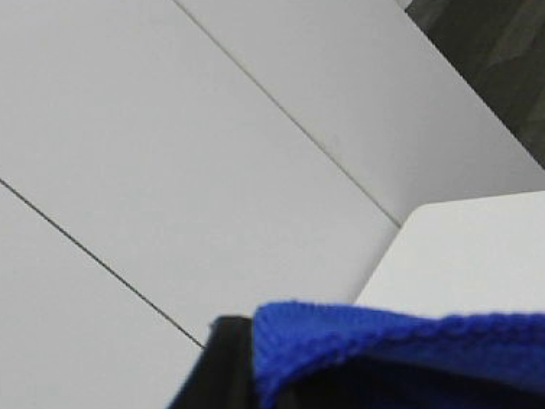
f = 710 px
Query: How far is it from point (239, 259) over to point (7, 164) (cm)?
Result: 38.9 centimeters
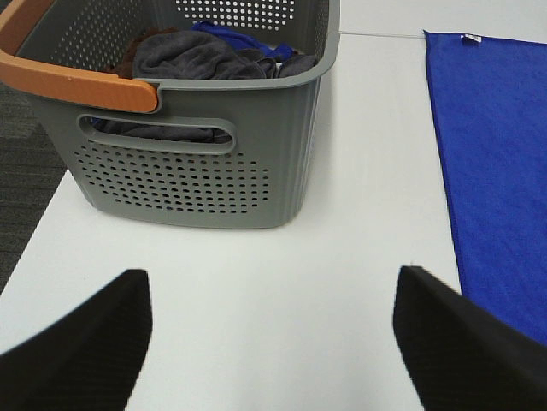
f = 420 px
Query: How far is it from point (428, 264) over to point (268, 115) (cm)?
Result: 22.6 centimeters
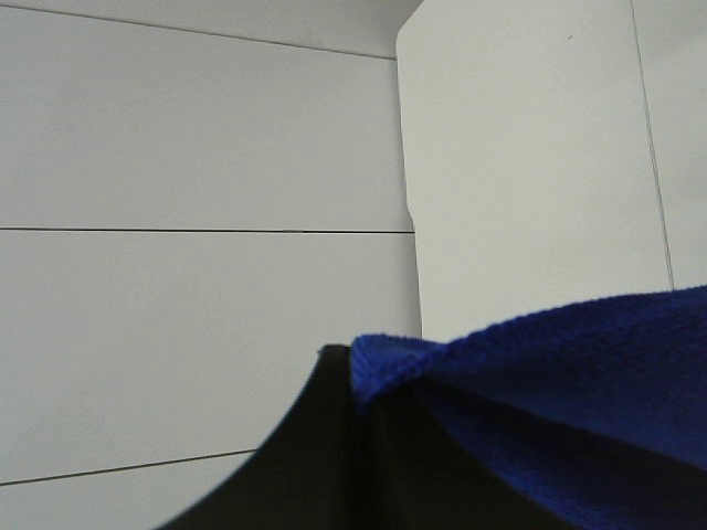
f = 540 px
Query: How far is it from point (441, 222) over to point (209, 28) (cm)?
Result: 61.0 centimeters
